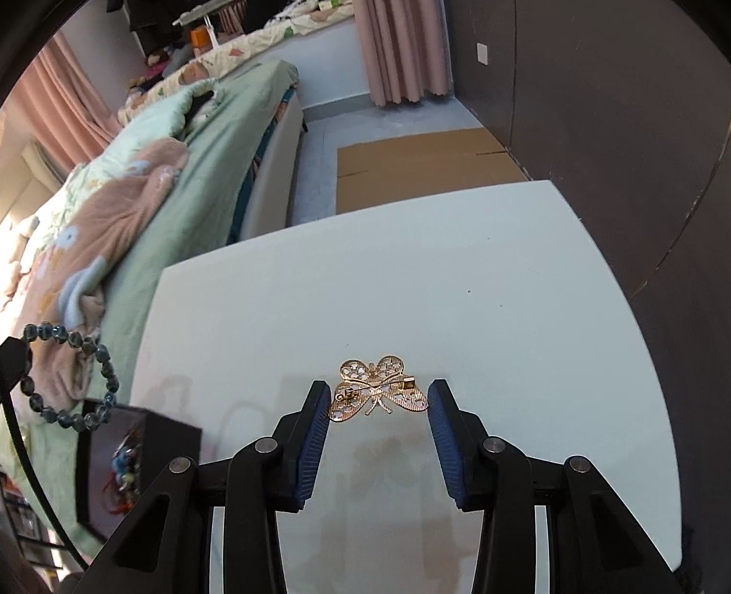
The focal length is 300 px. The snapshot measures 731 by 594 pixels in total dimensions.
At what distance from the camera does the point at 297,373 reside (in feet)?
0.645

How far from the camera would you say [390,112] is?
135.9cm

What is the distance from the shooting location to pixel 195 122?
24.82 inches

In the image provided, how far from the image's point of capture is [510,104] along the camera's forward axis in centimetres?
81.5

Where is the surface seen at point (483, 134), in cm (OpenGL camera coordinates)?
(49.9, 71.4, -108.4)

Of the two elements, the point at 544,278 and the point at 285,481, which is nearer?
the point at 285,481

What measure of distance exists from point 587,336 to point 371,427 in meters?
0.156

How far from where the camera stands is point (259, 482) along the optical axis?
0.061m

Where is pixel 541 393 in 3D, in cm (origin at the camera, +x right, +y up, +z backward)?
(10.7, -5.7, -15.1)

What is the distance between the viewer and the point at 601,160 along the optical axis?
47.7 centimetres

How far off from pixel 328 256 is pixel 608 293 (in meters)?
0.228

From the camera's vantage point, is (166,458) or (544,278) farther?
(544,278)

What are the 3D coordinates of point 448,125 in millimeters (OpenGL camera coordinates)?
(372, 799, -1177)

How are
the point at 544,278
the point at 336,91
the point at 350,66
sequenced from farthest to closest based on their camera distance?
the point at 336,91, the point at 350,66, the point at 544,278

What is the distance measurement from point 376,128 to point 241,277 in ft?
4.259

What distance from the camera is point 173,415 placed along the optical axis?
19.7 centimetres

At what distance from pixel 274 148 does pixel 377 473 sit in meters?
0.932

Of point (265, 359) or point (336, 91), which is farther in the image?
point (336, 91)

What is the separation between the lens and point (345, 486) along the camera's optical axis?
5.88 inches

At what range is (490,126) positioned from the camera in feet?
3.478

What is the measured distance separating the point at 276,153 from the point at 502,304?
86.9 centimetres

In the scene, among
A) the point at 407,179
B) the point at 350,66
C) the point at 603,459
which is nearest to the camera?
the point at 603,459

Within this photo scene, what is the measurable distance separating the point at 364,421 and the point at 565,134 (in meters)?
0.857
